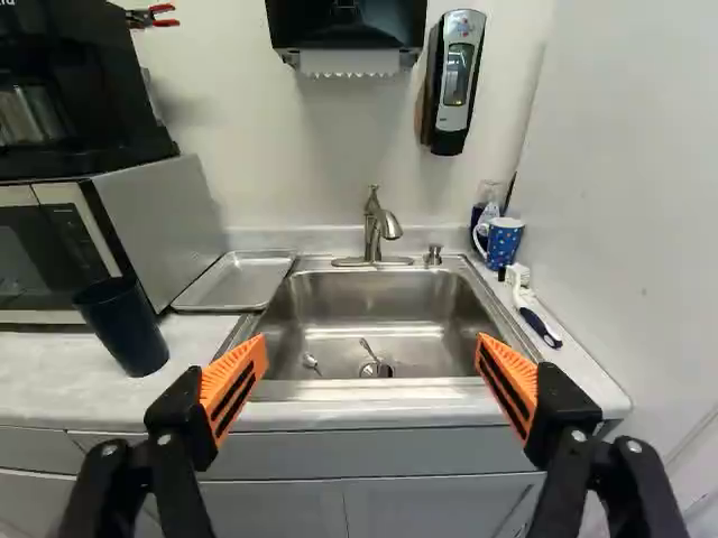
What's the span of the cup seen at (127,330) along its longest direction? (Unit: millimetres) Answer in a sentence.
My estimate is 185 millimetres.

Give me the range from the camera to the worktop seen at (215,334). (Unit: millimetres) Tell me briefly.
Roughly 582 millimetres.

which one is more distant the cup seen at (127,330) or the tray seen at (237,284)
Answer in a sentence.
I'd go with the tray.

